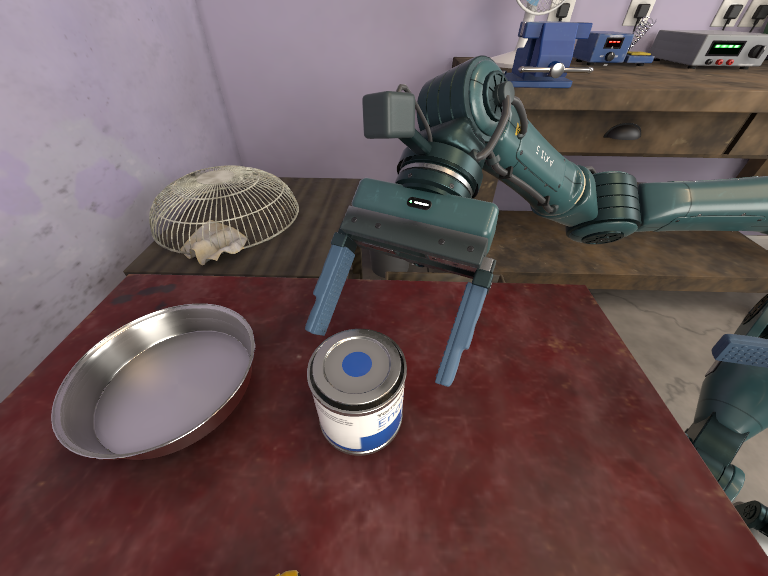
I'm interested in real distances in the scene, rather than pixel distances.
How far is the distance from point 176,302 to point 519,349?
0.403 m

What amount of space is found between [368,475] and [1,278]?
0.821 m

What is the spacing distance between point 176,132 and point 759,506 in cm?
196.5

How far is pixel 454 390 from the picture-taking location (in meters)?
0.301

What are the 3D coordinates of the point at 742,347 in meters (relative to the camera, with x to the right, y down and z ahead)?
(0.250, 0.041, 0.221)

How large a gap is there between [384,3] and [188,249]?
112.0cm

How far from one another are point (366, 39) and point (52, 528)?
59.97 inches

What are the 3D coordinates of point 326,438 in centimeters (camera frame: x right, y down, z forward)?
(-4.8, 12.5, 26.3)

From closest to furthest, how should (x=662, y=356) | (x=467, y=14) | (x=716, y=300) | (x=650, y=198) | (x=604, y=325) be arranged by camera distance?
(x=604, y=325) < (x=650, y=198) < (x=467, y=14) < (x=662, y=356) < (x=716, y=300)

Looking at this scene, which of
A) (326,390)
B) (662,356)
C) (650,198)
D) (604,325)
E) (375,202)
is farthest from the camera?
(662,356)

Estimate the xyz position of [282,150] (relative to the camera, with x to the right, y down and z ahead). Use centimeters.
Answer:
(-48.6, -65.8, 151.8)

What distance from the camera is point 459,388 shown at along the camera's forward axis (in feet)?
0.993

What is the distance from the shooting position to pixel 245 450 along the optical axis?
259 millimetres

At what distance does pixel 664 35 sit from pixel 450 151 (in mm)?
1539

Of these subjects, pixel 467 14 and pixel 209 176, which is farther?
pixel 467 14

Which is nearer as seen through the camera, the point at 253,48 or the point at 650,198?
the point at 650,198

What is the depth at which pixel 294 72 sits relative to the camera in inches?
51.50

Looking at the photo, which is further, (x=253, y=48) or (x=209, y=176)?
(x=253, y=48)

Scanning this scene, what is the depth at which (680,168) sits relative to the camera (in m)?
1.518

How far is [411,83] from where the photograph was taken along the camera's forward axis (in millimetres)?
1321

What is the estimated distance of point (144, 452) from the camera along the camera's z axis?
21.8cm

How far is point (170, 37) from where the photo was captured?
104.6cm

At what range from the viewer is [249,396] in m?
0.295
